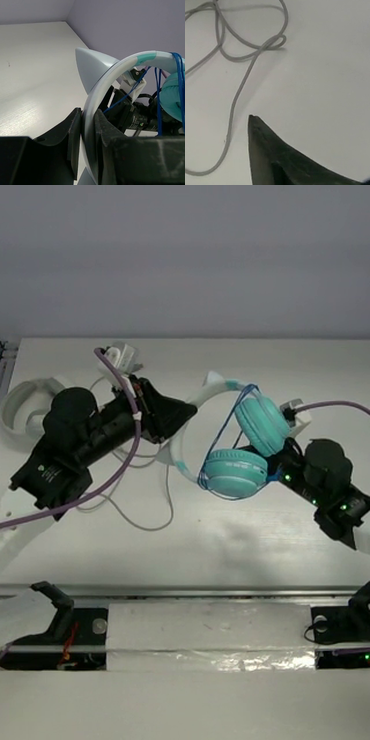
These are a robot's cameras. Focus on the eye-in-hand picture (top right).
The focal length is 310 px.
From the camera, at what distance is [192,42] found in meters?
0.47

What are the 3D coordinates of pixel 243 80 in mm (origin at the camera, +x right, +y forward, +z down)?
(-41, 366, -14)

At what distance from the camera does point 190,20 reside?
1.613ft

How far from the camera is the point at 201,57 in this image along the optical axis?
44.7 cm

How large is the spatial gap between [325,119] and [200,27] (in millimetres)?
259

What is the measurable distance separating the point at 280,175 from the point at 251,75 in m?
0.32

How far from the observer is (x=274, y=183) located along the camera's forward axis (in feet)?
0.24

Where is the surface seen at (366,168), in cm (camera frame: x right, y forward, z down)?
(8.1, 30.4, 7.1)

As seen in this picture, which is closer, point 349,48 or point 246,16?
point 349,48

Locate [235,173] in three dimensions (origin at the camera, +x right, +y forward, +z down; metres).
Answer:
(-0.048, 0.348, 0.093)

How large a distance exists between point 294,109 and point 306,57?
6.7cm

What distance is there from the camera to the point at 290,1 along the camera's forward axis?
42.6 centimetres

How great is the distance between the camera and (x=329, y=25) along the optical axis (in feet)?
1.26

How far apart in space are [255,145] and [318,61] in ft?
0.89

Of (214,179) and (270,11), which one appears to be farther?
(270,11)

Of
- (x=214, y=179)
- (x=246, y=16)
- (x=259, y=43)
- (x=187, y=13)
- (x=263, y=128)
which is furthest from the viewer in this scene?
(x=187, y=13)

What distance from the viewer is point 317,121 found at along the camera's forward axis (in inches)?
13.39

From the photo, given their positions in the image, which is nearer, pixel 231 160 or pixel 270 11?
pixel 231 160

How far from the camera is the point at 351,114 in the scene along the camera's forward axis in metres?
0.33

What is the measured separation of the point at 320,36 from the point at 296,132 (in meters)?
0.12

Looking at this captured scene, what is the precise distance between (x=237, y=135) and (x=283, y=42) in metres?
0.13

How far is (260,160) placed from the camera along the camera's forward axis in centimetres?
10.0

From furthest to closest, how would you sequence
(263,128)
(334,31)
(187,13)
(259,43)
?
(187,13) → (259,43) → (334,31) → (263,128)
